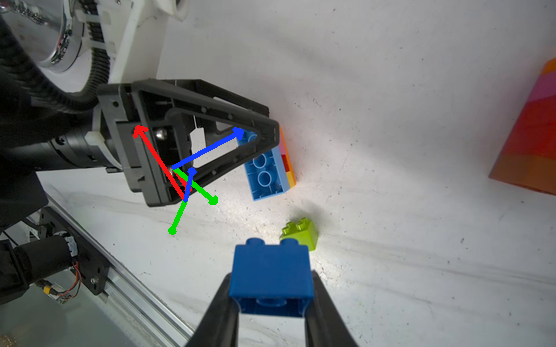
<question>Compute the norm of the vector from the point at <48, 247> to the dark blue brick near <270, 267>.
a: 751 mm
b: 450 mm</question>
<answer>b: 450 mm</answer>
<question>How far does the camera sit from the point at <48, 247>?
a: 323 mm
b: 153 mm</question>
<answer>a: 323 mm</answer>
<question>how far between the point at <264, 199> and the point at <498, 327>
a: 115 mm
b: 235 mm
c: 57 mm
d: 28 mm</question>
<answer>b: 235 mm</answer>
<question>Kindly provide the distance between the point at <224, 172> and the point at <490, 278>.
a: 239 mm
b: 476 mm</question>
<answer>a: 239 mm</answer>
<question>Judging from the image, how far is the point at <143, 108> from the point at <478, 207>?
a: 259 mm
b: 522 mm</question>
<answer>a: 259 mm</answer>
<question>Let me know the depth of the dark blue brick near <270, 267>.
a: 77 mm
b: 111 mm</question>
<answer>a: 77 mm</answer>
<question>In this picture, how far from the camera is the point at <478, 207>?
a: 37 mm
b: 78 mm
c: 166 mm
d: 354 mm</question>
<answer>c: 166 mm</answer>
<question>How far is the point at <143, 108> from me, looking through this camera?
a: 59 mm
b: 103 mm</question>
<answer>b: 103 mm</answer>
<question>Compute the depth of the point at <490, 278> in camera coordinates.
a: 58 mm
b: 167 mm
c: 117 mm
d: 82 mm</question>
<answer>b: 167 mm</answer>
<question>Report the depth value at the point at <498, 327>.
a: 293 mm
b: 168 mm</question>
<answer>b: 168 mm</answer>
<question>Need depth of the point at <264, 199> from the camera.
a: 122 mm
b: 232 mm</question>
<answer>b: 232 mm</answer>
